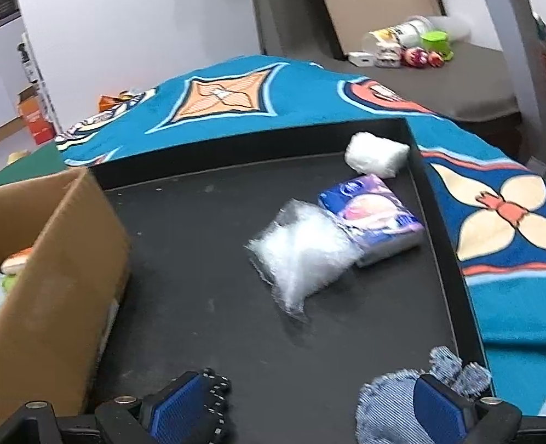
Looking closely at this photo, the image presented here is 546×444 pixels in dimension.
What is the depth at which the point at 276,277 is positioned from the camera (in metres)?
0.257

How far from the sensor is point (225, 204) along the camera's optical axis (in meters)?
0.354

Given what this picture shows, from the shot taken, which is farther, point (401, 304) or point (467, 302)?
point (401, 304)

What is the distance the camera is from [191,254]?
12.40 inches

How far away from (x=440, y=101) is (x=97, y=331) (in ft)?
1.665

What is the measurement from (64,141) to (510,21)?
25.86 inches

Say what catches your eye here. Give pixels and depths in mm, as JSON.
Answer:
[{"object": "cardboard box", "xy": [39, 297], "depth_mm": 189}, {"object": "black tray", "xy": [439, 226], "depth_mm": 257}]

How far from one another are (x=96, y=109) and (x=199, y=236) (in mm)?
1504

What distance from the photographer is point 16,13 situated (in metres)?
1.975

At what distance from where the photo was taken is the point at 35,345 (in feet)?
0.580

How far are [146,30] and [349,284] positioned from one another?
156.8cm

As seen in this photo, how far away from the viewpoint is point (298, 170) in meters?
0.373

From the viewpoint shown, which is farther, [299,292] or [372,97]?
[372,97]

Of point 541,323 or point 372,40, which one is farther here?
point 372,40

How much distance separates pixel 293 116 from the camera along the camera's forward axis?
1.593 ft

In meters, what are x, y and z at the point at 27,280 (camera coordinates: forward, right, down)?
(0.183, -0.128, 0.026)

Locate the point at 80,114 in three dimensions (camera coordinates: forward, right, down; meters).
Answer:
(1.548, -0.809, -0.472)

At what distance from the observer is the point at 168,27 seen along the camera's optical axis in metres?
1.500
